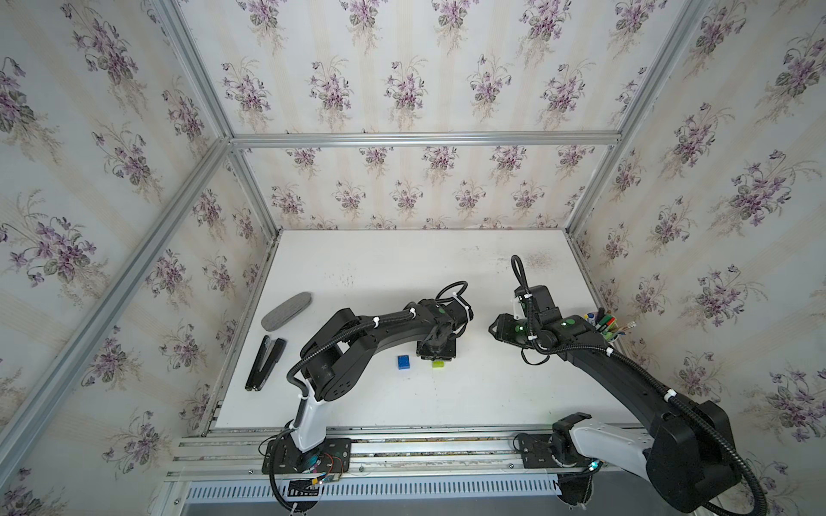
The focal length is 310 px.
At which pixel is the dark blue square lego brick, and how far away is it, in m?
(403, 360), 0.877 m
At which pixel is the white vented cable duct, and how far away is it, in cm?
(334, 490), 69.8 cm
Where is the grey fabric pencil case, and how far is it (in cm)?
(283, 310), 95.2 cm
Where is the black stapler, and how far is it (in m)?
(272, 348), 0.887 m
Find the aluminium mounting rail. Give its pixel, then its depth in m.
(214, 455), 0.751 m
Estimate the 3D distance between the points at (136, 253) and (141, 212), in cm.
11.0
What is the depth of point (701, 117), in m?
0.736
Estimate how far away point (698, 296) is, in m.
0.748
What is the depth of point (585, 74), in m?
0.855
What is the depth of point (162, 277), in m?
0.724
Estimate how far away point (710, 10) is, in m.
0.708
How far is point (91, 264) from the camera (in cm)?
56.5
